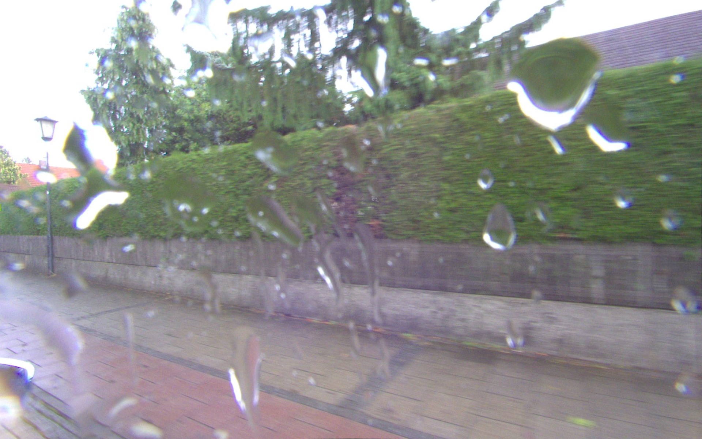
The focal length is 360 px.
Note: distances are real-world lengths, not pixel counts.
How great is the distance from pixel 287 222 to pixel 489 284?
2799mm

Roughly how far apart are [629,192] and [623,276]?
0.74 metres

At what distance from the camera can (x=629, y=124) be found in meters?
3.14

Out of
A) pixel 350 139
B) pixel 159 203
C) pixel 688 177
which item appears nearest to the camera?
pixel 688 177

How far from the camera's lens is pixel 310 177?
4.87 meters

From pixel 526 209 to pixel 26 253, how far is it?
1464 cm

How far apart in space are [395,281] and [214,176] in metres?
3.62

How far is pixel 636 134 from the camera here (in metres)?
3.12

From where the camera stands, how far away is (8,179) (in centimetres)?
2884

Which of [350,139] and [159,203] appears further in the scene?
[159,203]

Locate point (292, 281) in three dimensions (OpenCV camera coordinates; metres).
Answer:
(-0.85, 0.76, 5.16)

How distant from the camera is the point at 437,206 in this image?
13.3 feet

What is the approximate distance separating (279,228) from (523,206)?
324cm

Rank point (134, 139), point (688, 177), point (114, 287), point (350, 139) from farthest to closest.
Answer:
point (134, 139) > point (114, 287) > point (350, 139) > point (688, 177)

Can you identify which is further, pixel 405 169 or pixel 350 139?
pixel 350 139

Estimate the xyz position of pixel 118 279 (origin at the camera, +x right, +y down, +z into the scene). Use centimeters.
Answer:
(-512, 112, 789)

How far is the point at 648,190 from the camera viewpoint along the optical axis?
306 centimetres

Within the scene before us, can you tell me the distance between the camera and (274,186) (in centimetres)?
520

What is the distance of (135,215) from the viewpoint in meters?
7.35

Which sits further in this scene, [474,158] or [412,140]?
[412,140]

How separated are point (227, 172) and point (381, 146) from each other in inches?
109

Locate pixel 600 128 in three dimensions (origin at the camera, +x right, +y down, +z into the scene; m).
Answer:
(2.25, -0.84, 3.24)

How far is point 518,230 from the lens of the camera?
364 centimetres
